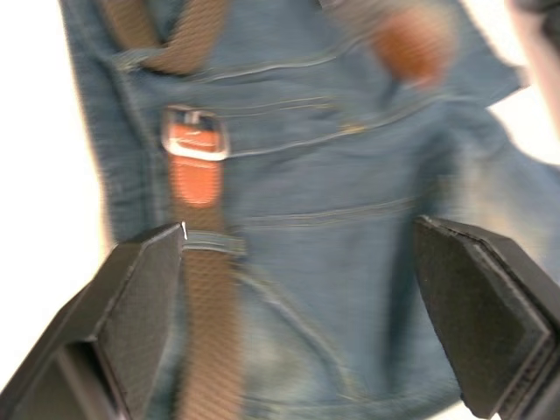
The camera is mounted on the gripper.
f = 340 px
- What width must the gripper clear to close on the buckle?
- The physical width of the buckle comes out to 4.5 centimetres.
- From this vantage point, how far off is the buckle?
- By my estimate, the buckle is 23.5 centimetres from the camera.
